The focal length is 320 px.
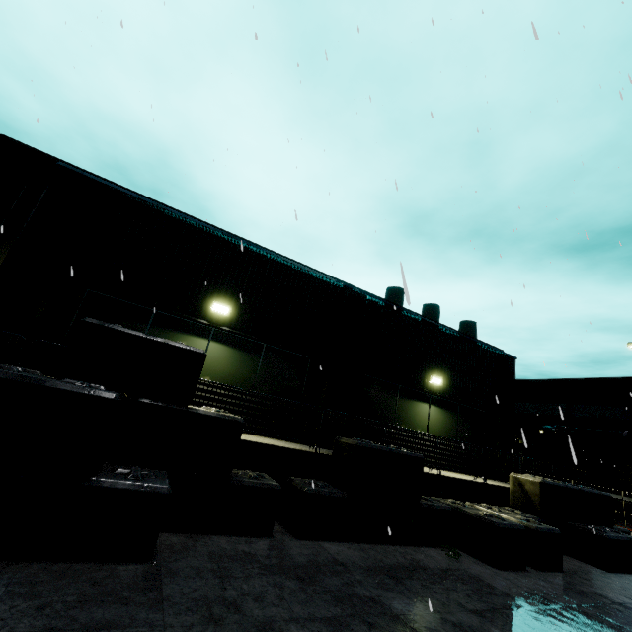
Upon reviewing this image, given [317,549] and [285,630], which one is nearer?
[285,630]

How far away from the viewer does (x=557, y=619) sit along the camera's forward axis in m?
4.75

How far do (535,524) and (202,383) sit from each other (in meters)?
8.73

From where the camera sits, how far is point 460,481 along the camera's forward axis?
9.04m

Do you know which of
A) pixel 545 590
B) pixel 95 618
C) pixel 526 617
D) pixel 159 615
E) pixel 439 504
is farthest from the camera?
pixel 439 504

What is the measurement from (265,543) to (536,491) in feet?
27.4

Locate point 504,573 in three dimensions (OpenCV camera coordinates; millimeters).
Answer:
(3749, 5126, 6297)

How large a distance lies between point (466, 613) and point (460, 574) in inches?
64.3

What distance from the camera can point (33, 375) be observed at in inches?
163

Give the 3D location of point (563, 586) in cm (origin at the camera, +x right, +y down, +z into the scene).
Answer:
(493, 538, 630)

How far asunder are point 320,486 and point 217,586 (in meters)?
2.95

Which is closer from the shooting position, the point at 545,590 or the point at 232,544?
the point at 232,544

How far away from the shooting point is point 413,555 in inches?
244

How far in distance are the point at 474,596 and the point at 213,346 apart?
725 centimetres

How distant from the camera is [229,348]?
866cm

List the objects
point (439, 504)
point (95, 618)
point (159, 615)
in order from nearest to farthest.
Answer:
point (95, 618), point (159, 615), point (439, 504)

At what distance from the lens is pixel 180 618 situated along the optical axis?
3033 millimetres

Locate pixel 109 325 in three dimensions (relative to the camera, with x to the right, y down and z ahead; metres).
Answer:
(-3.33, 0.15, 5.09)

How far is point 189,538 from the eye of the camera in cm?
479

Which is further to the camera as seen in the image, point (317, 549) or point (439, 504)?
point (439, 504)

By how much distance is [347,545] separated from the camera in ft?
19.5

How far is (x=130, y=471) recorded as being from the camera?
14.3 ft

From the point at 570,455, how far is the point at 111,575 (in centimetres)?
3125
